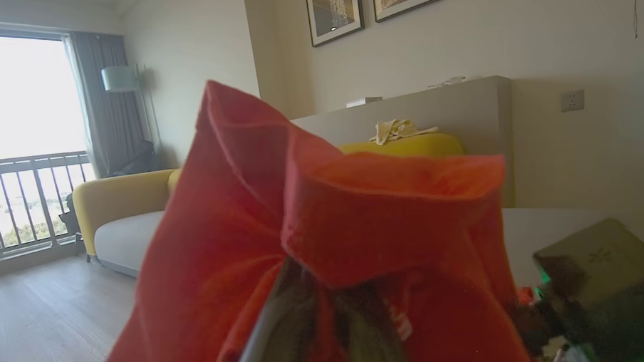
What's the depth of the yellow sofa at <123, 203> in this frame?
A. 358cm
B. 705cm
C. 255cm
D. 502cm
-> C.
How far from the camera would you say pixel <357, 16> is?
A. 205cm
B. 352cm
-> A.
Pixel <70, 84> is how far from the camera?
A. 961cm
B. 554cm
C. 184cm
D. 319cm
-> D.
Estimate how far from the lens pixel <34, 60> is.
A. 540cm
B. 968cm
C. 302cm
D. 1733cm
-> C.
What distance is pixel <404, 116> from the camera at?
A. 22cm
B. 83cm
C. 43cm
D. 161cm
-> D.
Is pixel <334, 68> less than 100cm away from where the picture was taken?
A. Yes
B. No
-> B.
I'd like the distance from the camera to pixel <638, 19>.
A. 128cm
B. 81cm
-> A.
